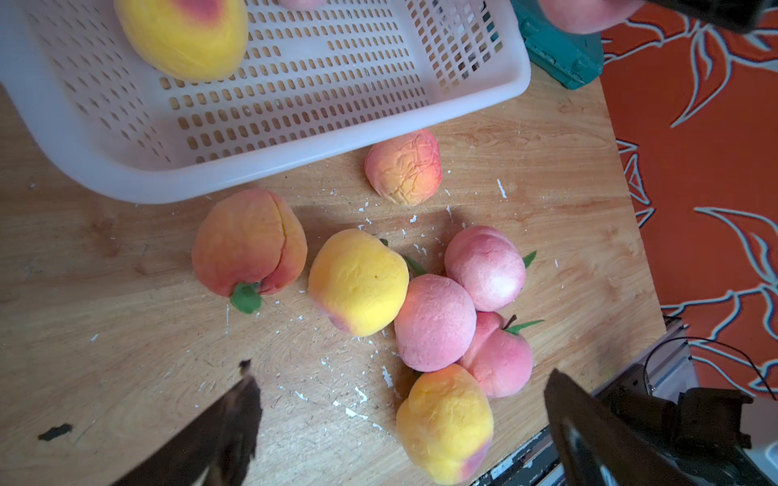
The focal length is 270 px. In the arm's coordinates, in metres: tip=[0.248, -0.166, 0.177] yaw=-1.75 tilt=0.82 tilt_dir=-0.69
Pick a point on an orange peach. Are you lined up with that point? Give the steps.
Orange peach: pixel (403, 173)
Spot straight below the gripper: (305, 337)
Error right in the image ≈ 0.063 m
Error up in the image ≈ 0.130 m
Image right, in the arm's axes = (cos(yaw), sin(yaw)) = (cos(-1.75), sin(-1.75)) = (-0.178, -0.984)
Image up, in the arm's axes = (-sin(yaw), cos(yaw)) = (0.984, -0.178)
Move = error right · image right + error up · image up = 0.063 · (-0.178, -0.984) + 0.130 · (0.984, -0.178) = (0.117, -0.085) m
Goal = tip + move = (0.248, -0.166) + (0.117, -0.085) = (0.365, -0.251) m
Length of the move = √(0.117² + (-0.085)²) = 0.145 m
Lined up (within 0.02 m)? 0.145 ≥ 0.02, so no
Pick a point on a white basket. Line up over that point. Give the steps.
White basket: pixel (352, 73)
Spot straight below the gripper: (305, 337)
Error right in the image ≈ 0.030 m
Error up in the image ≈ 0.251 m
Image right, in the arm's axes = (cos(yaw), sin(yaw)) = (cos(-1.75), sin(-1.75)) = (-0.178, -0.984)
Image up, in the arm's axes = (-sin(yaw), cos(yaw)) = (0.984, -0.178)
Move = error right · image right + error up · image up = 0.030 · (-0.178, -0.984) + 0.251 · (0.984, -0.178) = (0.242, -0.074) m
Goal = tip + move = (0.248, -0.166) + (0.242, -0.074) = (0.490, -0.240) m
Length of the move = √(0.242² + (-0.074)²) = 0.253 m
Lined up already (within 0.02 m)? 0.253 ≥ 0.02, so no
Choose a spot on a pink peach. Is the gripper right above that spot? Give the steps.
Pink peach: pixel (436, 318)
Spot straight below the gripper: (305, 337)
Error right in the image ≈ 0.086 m
Error up in the image ≈ 0.016 m
Image right, in the arm's axes = (cos(yaw), sin(yaw)) = (cos(-1.75), sin(-1.75)) = (-0.178, -0.984)
Image up, in the arm's axes = (-sin(yaw), cos(yaw)) = (0.984, -0.178)
Move = error right · image right + error up · image up = 0.086 · (-0.178, -0.984) + 0.016 · (0.984, -0.178) = (0.000, -0.087) m
Goal = tip + move = (0.248, -0.166) + (0.000, -0.087) = (0.248, -0.253) m
Length of the move = √(0.000² + (-0.087)²) = 0.087 m
Lined up (within 0.02 m)? 0.087 ≥ 0.02, so no
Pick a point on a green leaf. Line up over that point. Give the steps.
Green leaf: pixel (247, 301)
Spot straight below the gripper: (305, 337)
Error right in the image ≈ -0.048 m
Error up in the image ≈ 0.028 m
Image right, in the arm's axes = (cos(yaw), sin(yaw)) = (cos(-1.75), sin(-1.75)) = (-0.178, -0.984)
Image up, in the arm's axes = (-sin(yaw), cos(yaw)) = (0.984, -0.178)
Move = error right · image right + error up · image up = -0.048 · (-0.178, -0.984) + 0.028 · (0.984, -0.178) = (0.036, 0.042) m
Goal = tip + move = (0.248, -0.166) + (0.036, 0.042) = (0.284, -0.124) m
Length of the move = √(0.036² + 0.042²) = 0.055 m
Lined up already (within 0.02 m)? 0.055 ≥ 0.02, so no
